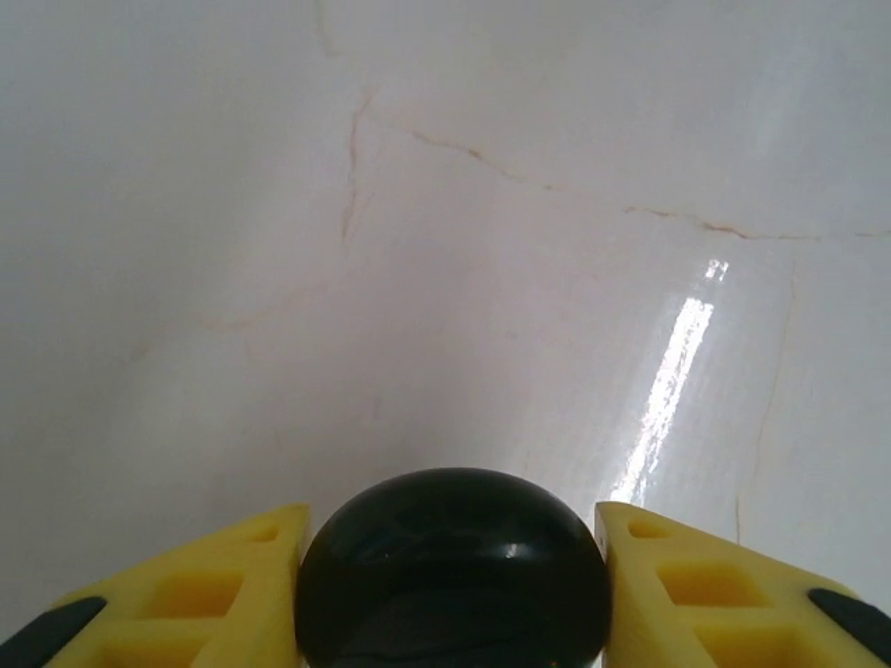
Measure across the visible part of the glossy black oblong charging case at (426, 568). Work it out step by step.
Actual size ≈ 4.3 cm
Edge pixels: (301, 568), (604, 568)
Apparent size = 604 - 301 = 303 px
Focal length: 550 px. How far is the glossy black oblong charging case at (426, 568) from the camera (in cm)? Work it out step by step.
Distance = focal length * actual size / apparent size = 550 * 4.3 / 303 = 7.8 cm
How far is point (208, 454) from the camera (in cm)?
14.3
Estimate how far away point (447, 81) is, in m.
0.159
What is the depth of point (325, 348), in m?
0.149
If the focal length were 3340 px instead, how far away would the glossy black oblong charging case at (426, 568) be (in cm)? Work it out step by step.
Distance = focal length * actual size / apparent size = 3340 * 4.3 / 303 = 47.4 cm
